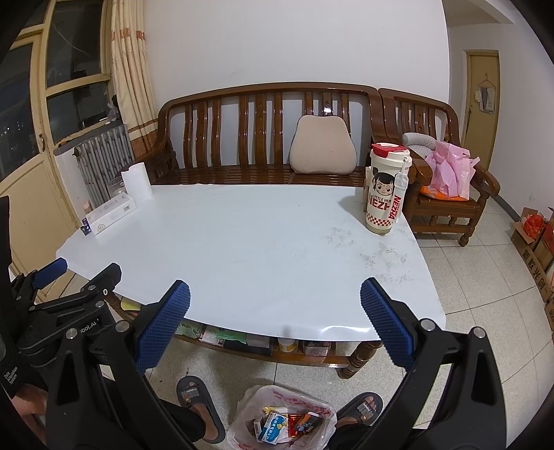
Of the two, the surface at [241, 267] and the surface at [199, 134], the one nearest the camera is the surface at [241, 267].
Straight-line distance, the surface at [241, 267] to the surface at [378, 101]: 1.358 metres.
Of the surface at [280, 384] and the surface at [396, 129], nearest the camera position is the surface at [280, 384].
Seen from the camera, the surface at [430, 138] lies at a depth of 1.104 metres.
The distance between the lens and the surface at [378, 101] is 1.121 metres.
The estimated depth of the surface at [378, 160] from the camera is 0.356 metres.
